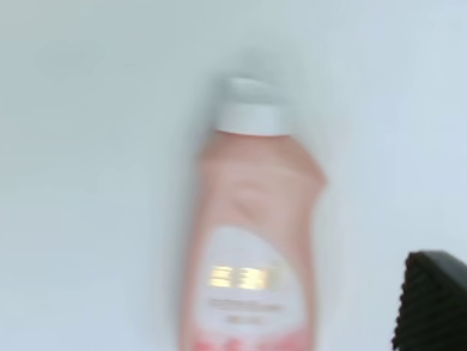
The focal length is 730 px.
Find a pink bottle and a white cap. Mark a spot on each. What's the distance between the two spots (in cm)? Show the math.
Pink bottle: pixel (249, 291), depth ≈ 27.0 cm
White cap: pixel (249, 109), depth ≈ 27.6 cm
Offset across the image ≈ 6.7 cm
Depth offset = 27.6 − 27.0 = 0.6 cm
Straight-line distance = √(offset across the image² + depth offset²) = √(6.7² + 0.6²) = 6.7 cm
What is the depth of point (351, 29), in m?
0.29
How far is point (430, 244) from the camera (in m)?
0.29
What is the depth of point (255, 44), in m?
0.29
